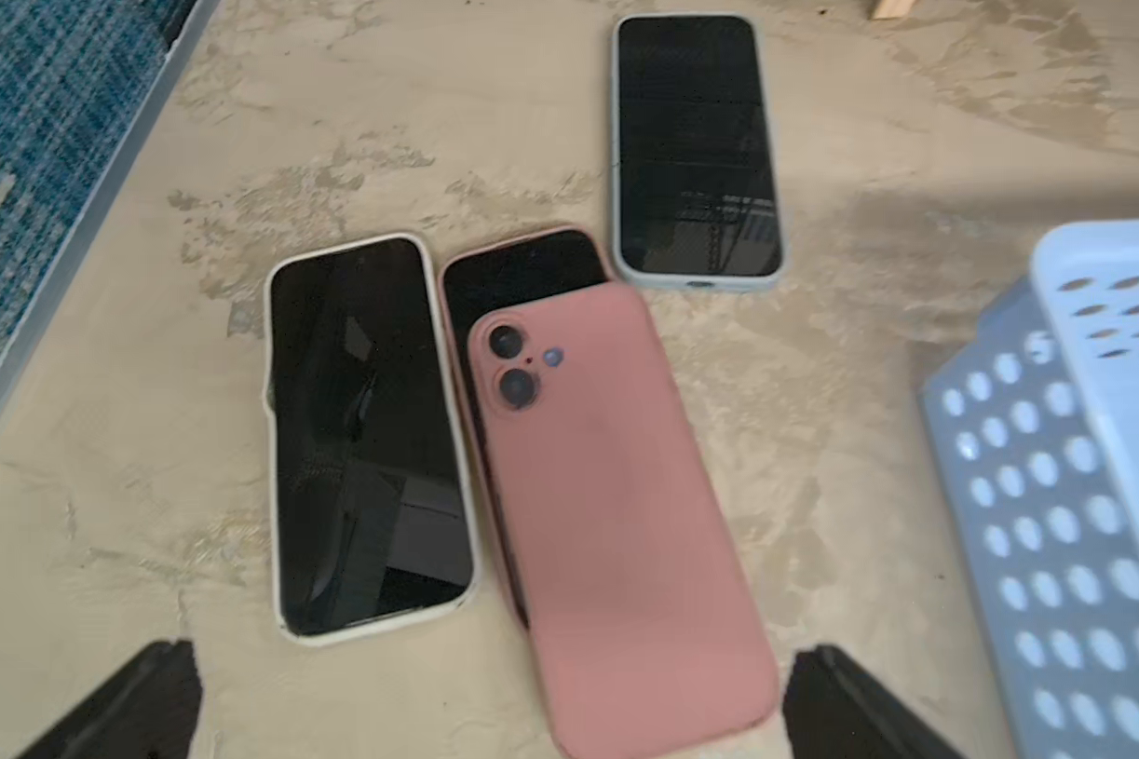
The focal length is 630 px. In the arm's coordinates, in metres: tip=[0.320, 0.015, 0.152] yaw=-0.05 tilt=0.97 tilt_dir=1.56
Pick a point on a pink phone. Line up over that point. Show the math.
Pink phone: at (616, 533)
Where the gripper would land: (521, 680)
Gap right in the image ~ 0.034 m
Gap up in the image ~ 0.042 m
Image right, in the arm's axes = (cos(yaw), sin(yaw)) = (cos(-0.05), sin(-0.05)) = (0.999, -0.050)
Image up, in the arm's axes = (-sin(yaw), cos(yaw)) = (0.050, 0.999)
Move = gap right * image right + gap up * image up = 0.034 * (0.999, -0.050) + 0.042 * (0.050, 0.999) = (0.036, 0.040) m
New position = tip + move = (0.320, 0.015) + (0.036, 0.040) = (0.356, 0.055) m
Length of the move = sqrt(0.036**2 + 0.040**2) = 0.054 m
Already lined up (within 0.02 m)? 0.054 >= 0.02, so no
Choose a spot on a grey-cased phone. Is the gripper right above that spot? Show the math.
Grey-cased phone: at (697, 145)
Where the gripper would land: (521, 680)
Gap right in the image ~ 0.085 m
Gap up in the image ~ 0.203 m
Image right, in the arm's axes = (cos(yaw), sin(yaw)) = (cos(-0.05), sin(-0.05)) = (0.999, -0.050)
Image up, in the arm's axes = (-sin(yaw), cos(yaw)) = (0.050, 0.999)
Move = gap right * image right + gap up * image up = 0.085 * (0.999, -0.050) + 0.203 * (0.050, 0.999) = (0.095, 0.199) m
New position = tip + move = (0.320, 0.015) + (0.095, 0.199) = (0.415, 0.214) m
Length of the move = sqrt(0.095**2 + 0.199**2) = 0.221 m
Lined up (within 0.02 m)? 0.221 >= 0.02, so no
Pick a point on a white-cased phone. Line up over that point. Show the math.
White-cased phone: at (368, 435)
Where the gripper would land: (521, 680)
Gap right in the image ~ -0.059 m
Gap up in the image ~ 0.080 m
Image right, in the arm's axes = (cos(yaw), sin(yaw)) = (cos(-0.05), sin(-0.05)) = (0.999, -0.050)
Image up, in the arm's axes = (-sin(yaw), cos(yaw)) = (0.050, 0.999)
Move = gap right * image right + gap up * image up = -0.059 * (0.999, -0.050) + 0.080 * (0.050, 0.999) = (-0.055, 0.083) m
New position = tip + move = (0.320, 0.015) + (-0.055, 0.083) = (0.265, 0.098) m
Length of the move = sqrt((-0.055)**2 + 0.083**2) = 0.100 m
Already lined up (within 0.02 m)? 0.100 >= 0.02, so no
